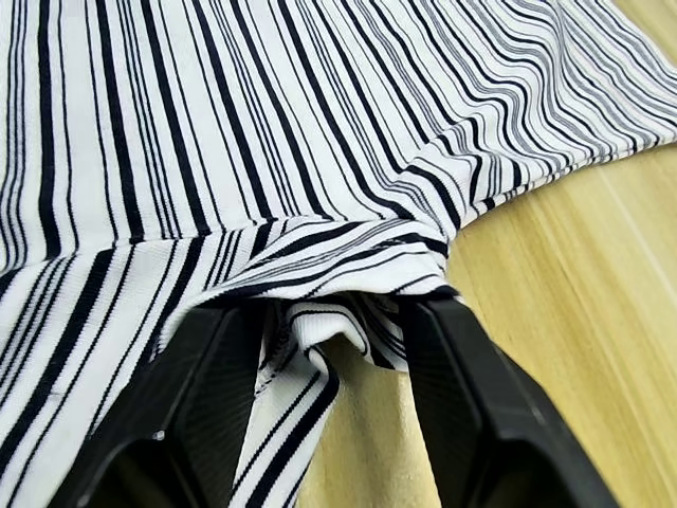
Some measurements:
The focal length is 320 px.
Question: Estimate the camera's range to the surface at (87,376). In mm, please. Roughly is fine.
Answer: 89

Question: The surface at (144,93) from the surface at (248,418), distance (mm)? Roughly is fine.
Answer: 135

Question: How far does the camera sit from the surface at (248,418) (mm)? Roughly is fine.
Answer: 89

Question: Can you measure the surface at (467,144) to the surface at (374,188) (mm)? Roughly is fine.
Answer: 55

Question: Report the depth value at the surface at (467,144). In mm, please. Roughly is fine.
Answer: 151

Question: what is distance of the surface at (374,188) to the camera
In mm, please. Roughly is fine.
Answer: 132

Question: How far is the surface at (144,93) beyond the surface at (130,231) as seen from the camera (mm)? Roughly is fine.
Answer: 24

